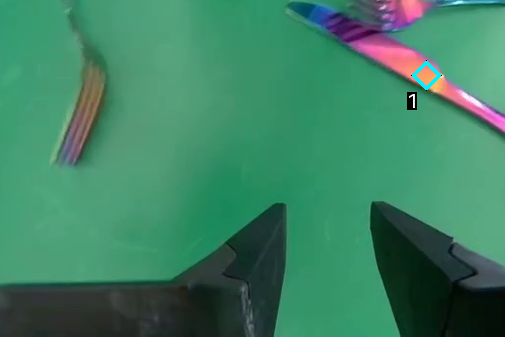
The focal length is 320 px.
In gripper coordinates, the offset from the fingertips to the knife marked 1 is 71mm right, 39mm up and 117mm forward.
